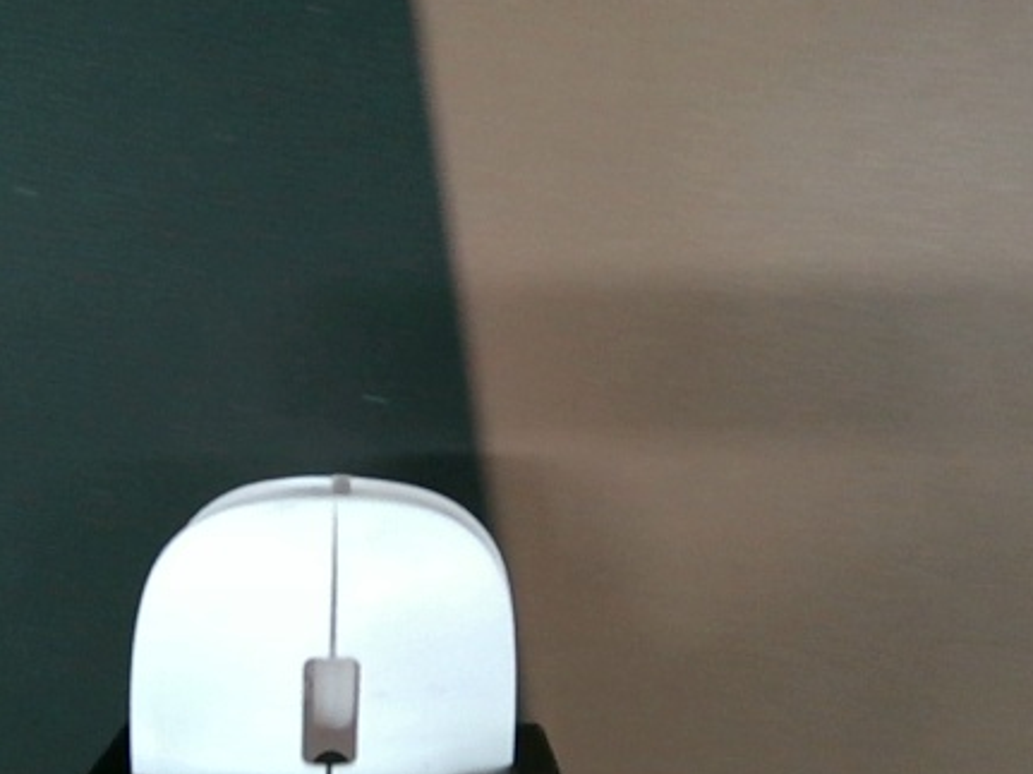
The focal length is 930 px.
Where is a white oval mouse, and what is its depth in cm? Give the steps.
Pixel: (324, 645)
Endpoints: (133, 746), (511, 746)
Apparent size = 511 − 133 = 378 px
Real size ≈ 5.7 cm
Depth = focal length × real size / apparent size = 930 × 5.7 / 378 = 14.0 cm
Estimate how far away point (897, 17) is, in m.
0.171
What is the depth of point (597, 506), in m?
0.189
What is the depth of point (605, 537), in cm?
19.1
